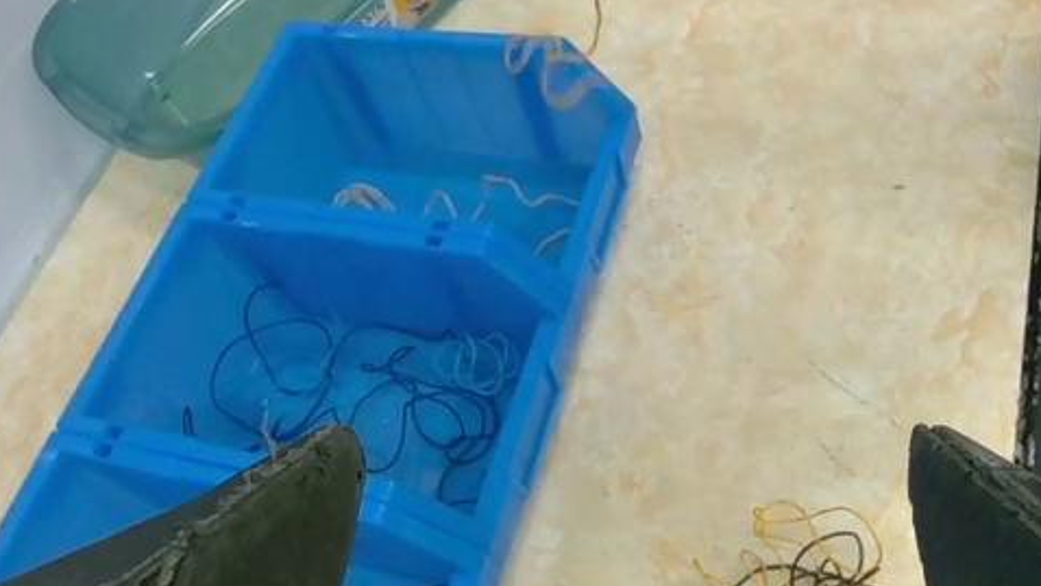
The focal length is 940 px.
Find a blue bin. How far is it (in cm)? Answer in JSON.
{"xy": [99, 486], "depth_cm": 51.1}
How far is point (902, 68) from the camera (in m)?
0.670
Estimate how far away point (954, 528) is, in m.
0.126
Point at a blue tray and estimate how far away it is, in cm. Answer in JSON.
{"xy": [356, 301], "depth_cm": 60.2}
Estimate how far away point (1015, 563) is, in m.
0.105
